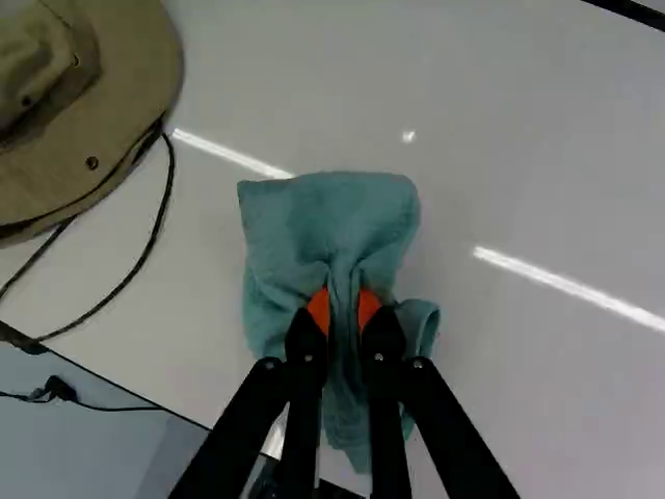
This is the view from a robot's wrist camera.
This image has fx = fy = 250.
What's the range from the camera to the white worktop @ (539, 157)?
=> 9.5 in
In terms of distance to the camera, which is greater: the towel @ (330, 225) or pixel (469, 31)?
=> pixel (469, 31)
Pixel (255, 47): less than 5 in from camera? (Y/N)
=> N
